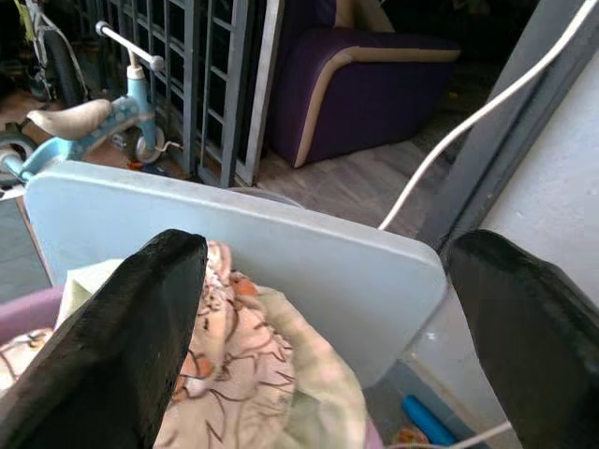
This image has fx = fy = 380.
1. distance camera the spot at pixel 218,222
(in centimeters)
32.6
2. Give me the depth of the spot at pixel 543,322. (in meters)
0.066
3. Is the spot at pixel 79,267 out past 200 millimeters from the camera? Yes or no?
Yes
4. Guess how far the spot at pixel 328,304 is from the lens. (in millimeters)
357
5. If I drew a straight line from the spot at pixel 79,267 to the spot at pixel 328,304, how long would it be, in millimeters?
239
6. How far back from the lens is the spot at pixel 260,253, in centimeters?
33.6
